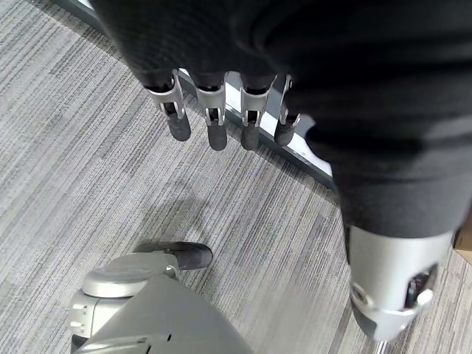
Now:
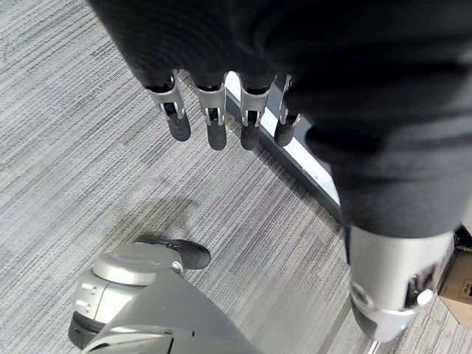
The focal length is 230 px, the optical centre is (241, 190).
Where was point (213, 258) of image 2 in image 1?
[215, 254]
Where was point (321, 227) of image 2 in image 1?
[321, 203]
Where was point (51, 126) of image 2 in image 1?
[25, 154]
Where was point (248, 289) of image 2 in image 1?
[256, 278]
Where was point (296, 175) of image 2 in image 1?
[286, 156]
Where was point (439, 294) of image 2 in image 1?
[454, 248]
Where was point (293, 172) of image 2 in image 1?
[282, 154]
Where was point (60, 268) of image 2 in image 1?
[66, 291]
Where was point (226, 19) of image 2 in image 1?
on the gripper
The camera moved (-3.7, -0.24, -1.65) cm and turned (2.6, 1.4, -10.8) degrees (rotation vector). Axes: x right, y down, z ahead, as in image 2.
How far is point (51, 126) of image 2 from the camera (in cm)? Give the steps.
Match in image 1: (25, 154)
Lens distortion: small
With the camera's turn undone = (25, 154) rotated by (-2.6, -1.4, 10.8) degrees = (26, 123)
Parallax in x = 26 - 51 = -25 px
Pixels from centre = 26 - 241 = -215 px
Depth = (focal length * move right - pixels from centre * move ahead) / parallax = (230 * (-3.7) - (-215) * (-1.65)) / (-25) = (-851 - 354.75) / (-25) = -1205.75 / (-25) = 48.2 cm
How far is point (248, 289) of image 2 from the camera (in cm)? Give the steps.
Match in image 1: (256, 278)
Lens distortion: small
With the camera's turn undone = (256, 278) rotated by (-2.6, -1.4, 10.8) degrees = (233, 291)
Parallax in x = 233 - 248 = -15 px
Pixels from centre = 233 - 241 = -8 px
Depth = (focal length * move right - pixels from centre * move ahead) / parallax = (230 * (-3.7) - (-8) * (-1.65)) / (-15) = (-851 - 13.2) / (-15) = -864.2 / (-15) = 57.6 cm
